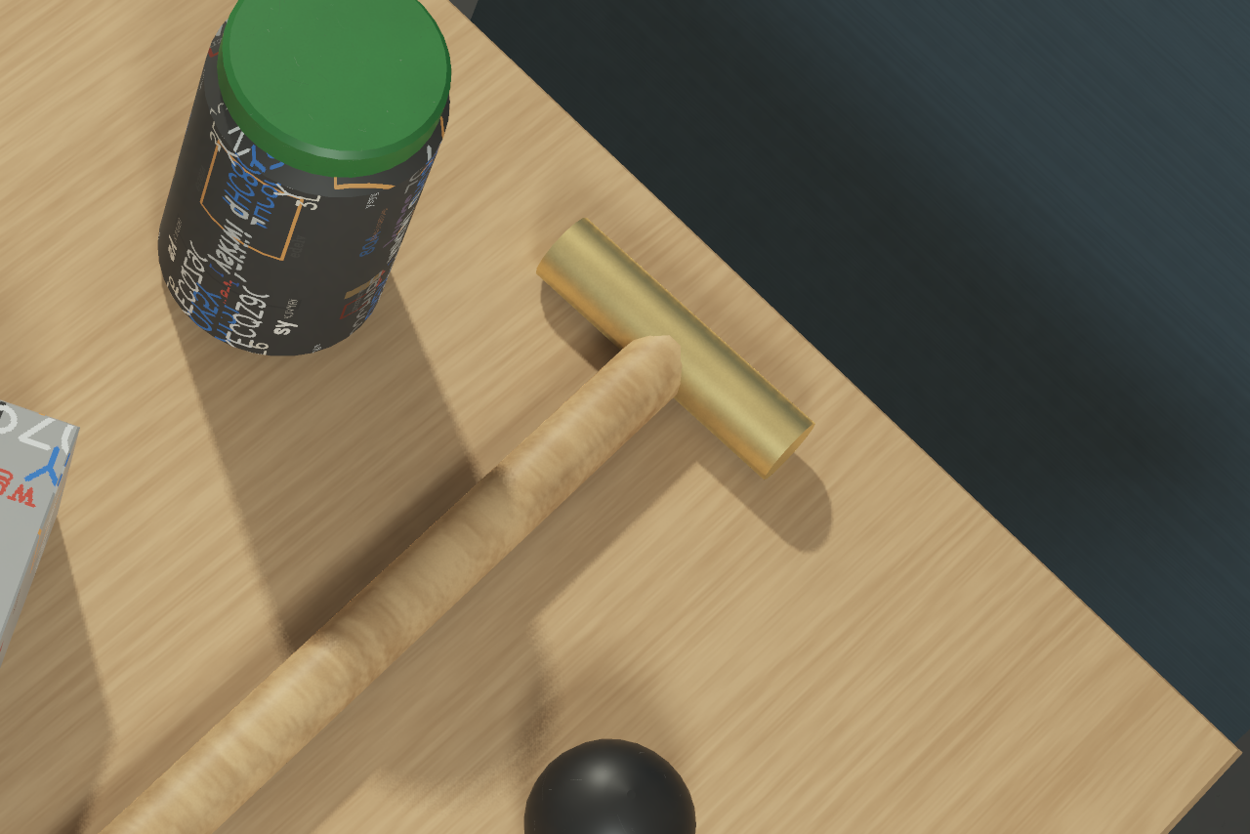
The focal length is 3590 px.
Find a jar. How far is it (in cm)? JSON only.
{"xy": [303, 168], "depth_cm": 113.6}
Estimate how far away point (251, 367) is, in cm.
124.0
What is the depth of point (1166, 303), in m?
1.58
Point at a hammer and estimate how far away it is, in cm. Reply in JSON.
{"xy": [486, 522], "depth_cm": 120.6}
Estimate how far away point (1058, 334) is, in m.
1.65
